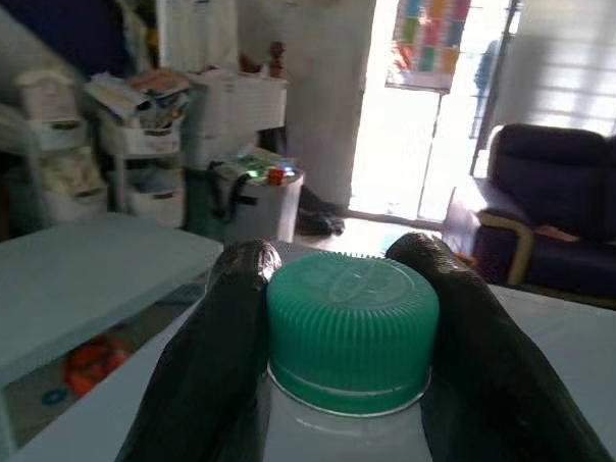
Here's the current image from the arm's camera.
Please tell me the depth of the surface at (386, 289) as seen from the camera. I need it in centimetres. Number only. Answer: 7.2
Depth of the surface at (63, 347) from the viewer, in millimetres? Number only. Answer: 826
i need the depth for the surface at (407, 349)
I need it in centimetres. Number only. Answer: 6.7
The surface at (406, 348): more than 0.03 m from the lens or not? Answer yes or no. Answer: yes
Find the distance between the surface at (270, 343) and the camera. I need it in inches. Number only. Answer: 2.8
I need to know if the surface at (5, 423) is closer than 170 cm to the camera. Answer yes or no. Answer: yes
